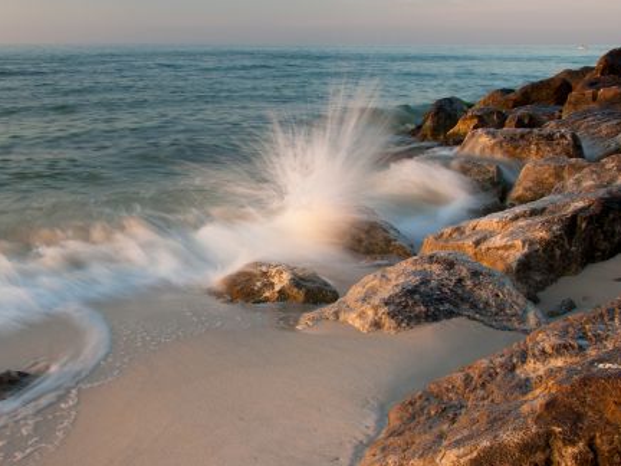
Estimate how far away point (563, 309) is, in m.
4.45
